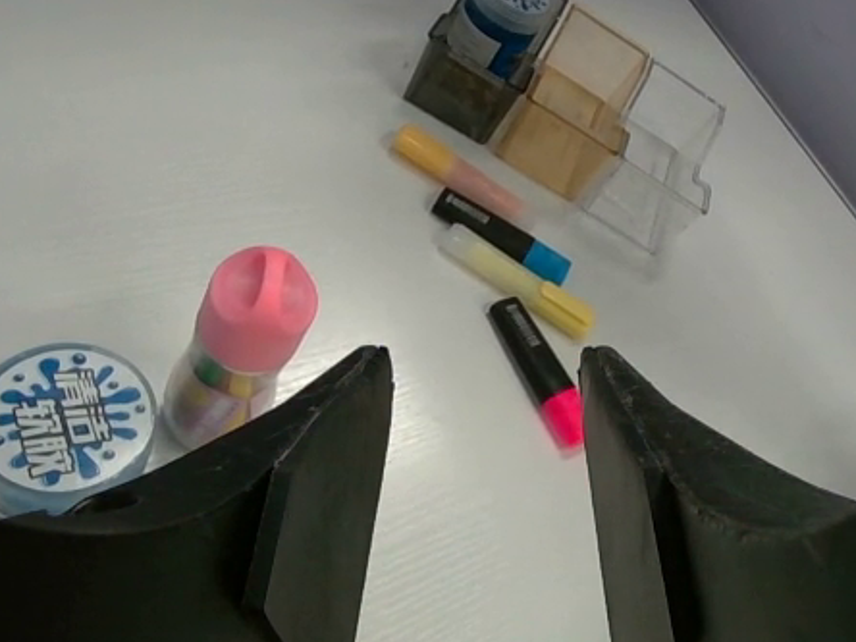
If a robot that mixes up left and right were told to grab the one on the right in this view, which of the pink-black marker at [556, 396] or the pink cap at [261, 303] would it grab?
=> The pink cap
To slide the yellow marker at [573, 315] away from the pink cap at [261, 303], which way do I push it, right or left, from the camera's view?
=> Right
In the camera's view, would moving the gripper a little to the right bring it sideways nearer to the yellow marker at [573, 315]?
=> Yes
